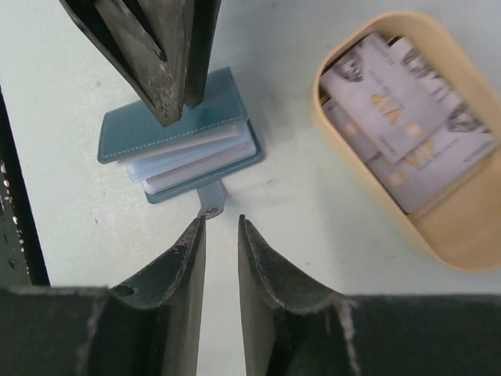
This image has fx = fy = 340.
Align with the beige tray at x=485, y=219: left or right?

Right

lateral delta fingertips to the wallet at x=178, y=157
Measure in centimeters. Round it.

3 centimeters to the left

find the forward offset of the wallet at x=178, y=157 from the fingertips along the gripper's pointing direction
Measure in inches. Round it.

About 4 inches

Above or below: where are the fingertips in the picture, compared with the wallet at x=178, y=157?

Below

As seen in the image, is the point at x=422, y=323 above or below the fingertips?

Below

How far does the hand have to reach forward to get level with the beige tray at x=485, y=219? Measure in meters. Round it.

About 0.06 meters

